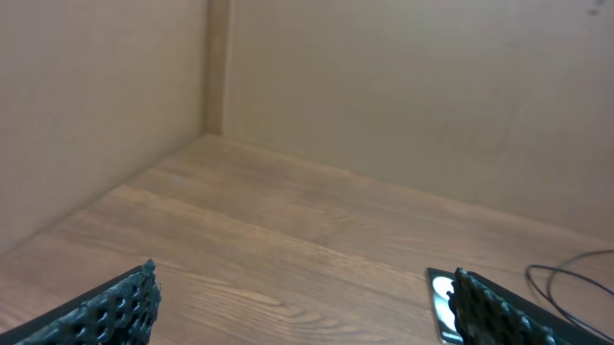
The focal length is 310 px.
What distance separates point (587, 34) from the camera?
694 mm

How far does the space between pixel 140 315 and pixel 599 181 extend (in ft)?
3.553

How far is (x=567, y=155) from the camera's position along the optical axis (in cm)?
80.1

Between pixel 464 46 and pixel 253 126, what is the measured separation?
63.0 cm

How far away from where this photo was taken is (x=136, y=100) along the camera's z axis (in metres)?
0.732

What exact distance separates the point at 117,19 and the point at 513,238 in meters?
1.041

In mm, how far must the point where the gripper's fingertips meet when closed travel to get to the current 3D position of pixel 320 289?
487

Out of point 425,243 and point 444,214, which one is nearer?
point 425,243

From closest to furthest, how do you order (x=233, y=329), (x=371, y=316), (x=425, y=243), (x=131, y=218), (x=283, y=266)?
(x=233, y=329) < (x=371, y=316) < (x=283, y=266) < (x=131, y=218) < (x=425, y=243)

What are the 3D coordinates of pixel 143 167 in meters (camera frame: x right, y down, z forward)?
(-0.428, -0.016, 0.806)

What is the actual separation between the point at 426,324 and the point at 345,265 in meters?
0.171

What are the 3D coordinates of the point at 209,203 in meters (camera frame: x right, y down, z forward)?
(-0.226, 0.070, 0.716)

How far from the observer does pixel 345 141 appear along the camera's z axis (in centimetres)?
94.0

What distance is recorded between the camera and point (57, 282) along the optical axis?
0.481m

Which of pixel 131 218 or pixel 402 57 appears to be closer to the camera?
pixel 131 218

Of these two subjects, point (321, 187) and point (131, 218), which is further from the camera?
point (321, 187)

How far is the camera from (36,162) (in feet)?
1.790

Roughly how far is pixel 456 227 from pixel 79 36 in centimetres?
91.0

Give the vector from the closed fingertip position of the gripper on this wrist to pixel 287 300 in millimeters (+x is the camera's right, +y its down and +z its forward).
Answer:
(-34, 180, 426)

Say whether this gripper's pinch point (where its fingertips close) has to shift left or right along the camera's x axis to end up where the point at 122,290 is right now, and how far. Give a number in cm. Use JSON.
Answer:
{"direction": "left", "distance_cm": 4.6}

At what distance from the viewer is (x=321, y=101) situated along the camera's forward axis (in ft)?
2.988

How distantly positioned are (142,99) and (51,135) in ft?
0.759

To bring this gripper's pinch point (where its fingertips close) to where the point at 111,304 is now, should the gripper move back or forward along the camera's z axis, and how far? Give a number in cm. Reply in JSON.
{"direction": "back", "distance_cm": 2.1}

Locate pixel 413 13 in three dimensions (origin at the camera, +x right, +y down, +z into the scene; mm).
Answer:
(259, -394, 764)

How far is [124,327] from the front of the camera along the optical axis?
82 mm

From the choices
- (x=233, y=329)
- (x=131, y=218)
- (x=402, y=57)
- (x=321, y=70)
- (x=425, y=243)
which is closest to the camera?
(x=233, y=329)

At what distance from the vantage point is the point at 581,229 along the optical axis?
86.6 centimetres
